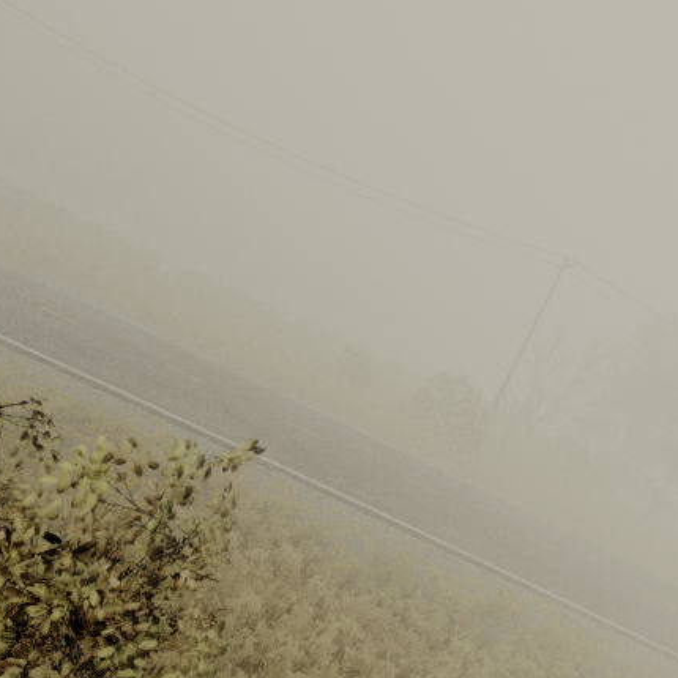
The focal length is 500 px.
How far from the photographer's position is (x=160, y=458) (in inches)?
510

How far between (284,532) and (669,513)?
33.4m

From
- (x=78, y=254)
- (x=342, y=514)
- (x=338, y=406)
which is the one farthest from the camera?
(x=78, y=254)

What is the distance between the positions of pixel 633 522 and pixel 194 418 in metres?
26.6

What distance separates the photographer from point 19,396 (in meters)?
13.5

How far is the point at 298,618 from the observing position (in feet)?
30.5

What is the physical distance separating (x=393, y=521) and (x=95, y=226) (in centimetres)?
3404

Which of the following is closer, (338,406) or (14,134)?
(338,406)

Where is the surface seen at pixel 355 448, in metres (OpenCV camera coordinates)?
(0.72, 4.36, 19.79)

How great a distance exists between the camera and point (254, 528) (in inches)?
455

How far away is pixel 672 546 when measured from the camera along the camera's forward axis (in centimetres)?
2663

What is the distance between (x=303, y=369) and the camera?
98.4 feet

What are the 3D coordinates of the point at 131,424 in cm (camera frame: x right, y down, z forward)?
(-535, 228, 1369)

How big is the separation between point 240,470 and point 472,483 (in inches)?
484

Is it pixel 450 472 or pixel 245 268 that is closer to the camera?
pixel 450 472

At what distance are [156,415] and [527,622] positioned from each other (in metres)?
12.2

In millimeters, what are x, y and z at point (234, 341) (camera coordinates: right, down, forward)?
(-5634, 204, 28368)

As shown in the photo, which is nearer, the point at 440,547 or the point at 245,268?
the point at 440,547

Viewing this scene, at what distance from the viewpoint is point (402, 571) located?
12.0 meters

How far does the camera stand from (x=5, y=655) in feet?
10.5

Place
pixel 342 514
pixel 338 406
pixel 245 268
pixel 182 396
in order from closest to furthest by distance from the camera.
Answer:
pixel 342 514
pixel 182 396
pixel 338 406
pixel 245 268
